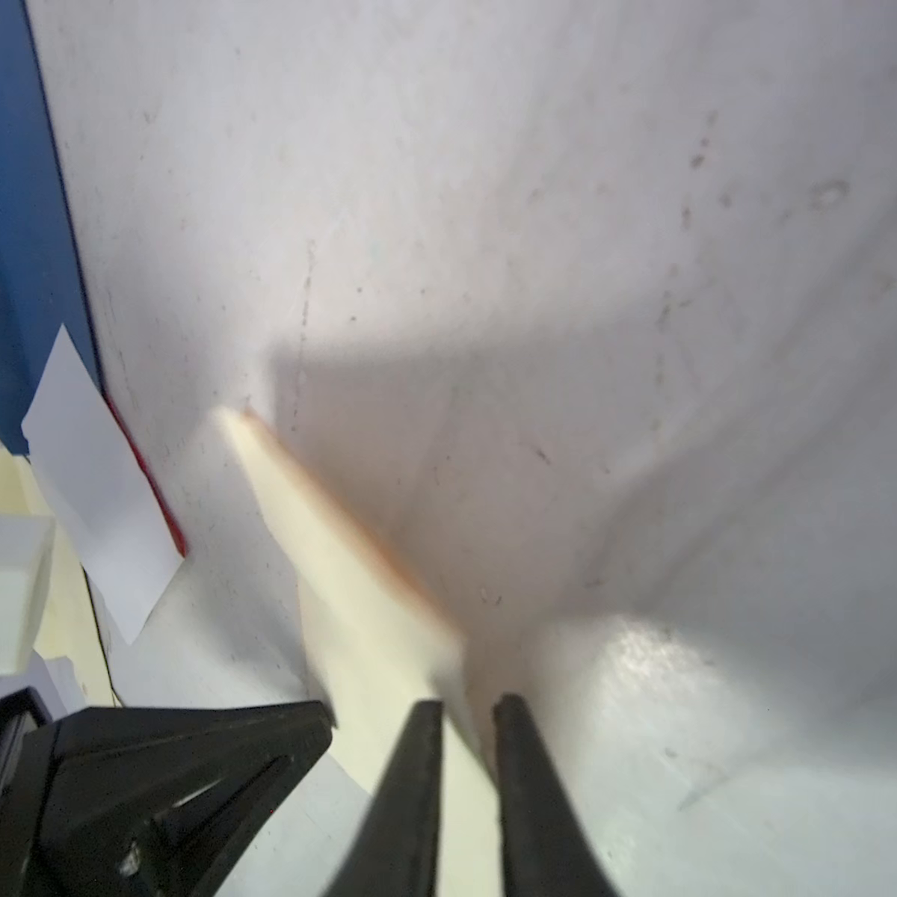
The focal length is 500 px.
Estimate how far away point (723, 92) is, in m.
0.07
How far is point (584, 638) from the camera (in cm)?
11.0
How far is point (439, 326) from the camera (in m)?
0.11
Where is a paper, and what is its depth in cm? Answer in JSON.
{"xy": [62, 406], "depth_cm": 26.8}
